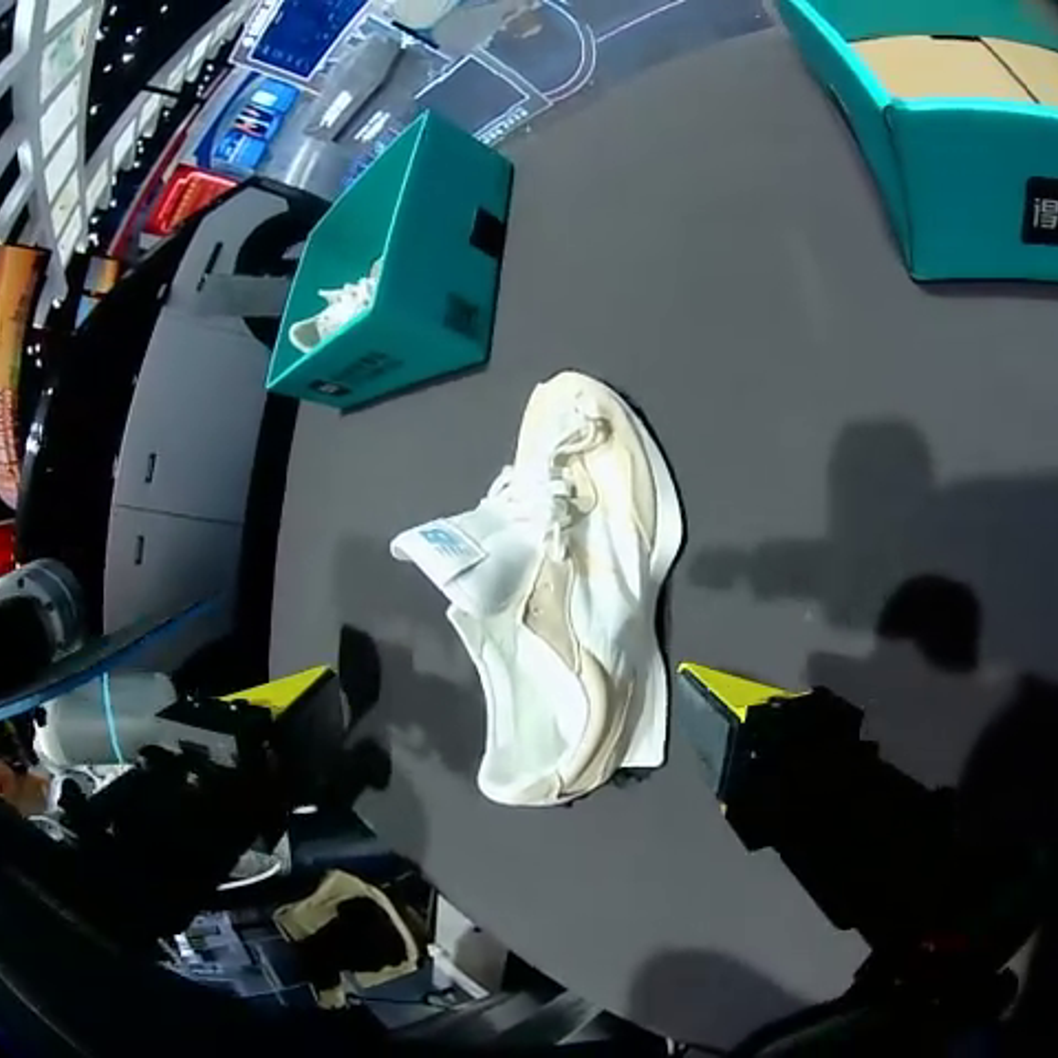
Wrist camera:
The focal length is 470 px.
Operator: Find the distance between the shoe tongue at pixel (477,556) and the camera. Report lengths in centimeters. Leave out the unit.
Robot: 23.1
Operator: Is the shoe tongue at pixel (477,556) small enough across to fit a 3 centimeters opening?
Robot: No
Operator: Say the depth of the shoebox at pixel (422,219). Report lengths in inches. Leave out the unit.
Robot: 15.7
